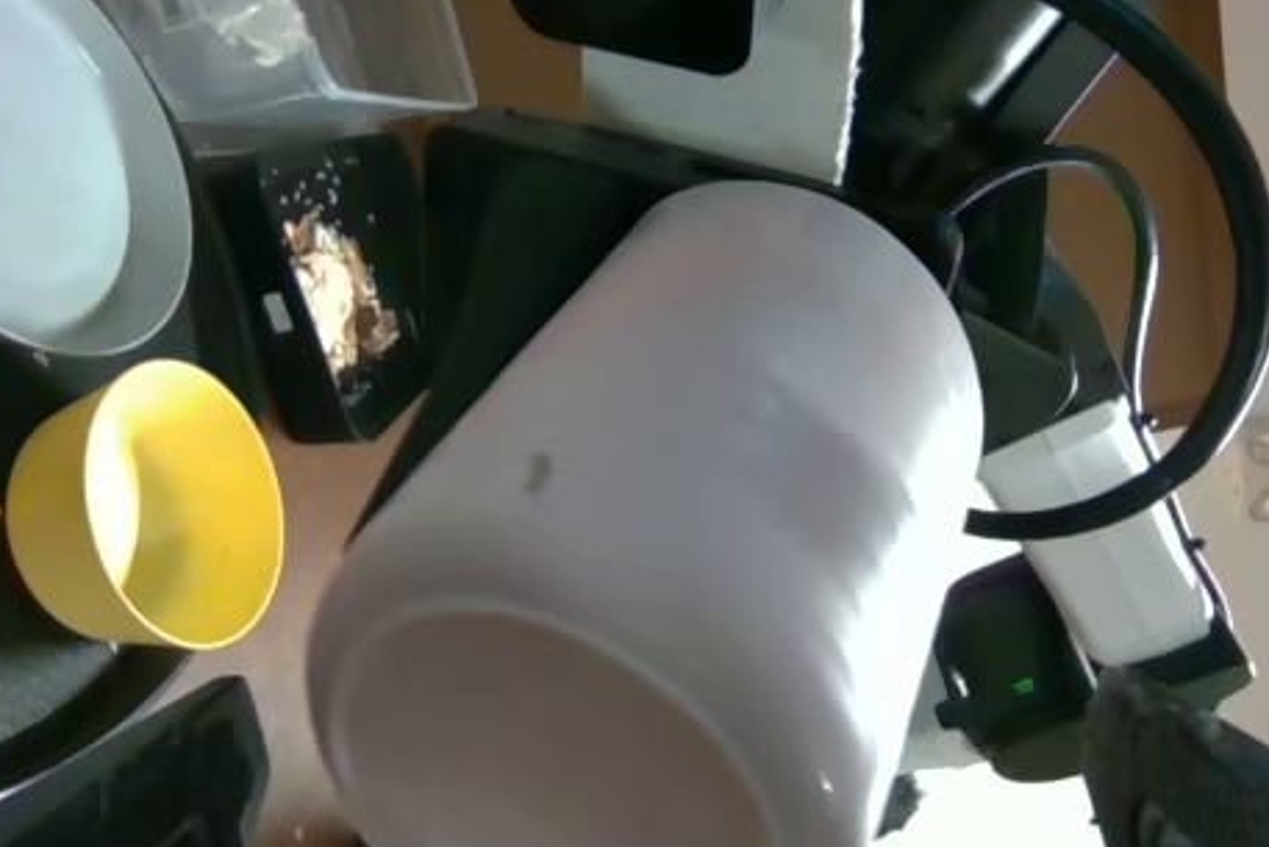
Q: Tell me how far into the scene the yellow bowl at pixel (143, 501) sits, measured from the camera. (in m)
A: 0.401 metres
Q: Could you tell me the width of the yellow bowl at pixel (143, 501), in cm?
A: 11.3 centimetres
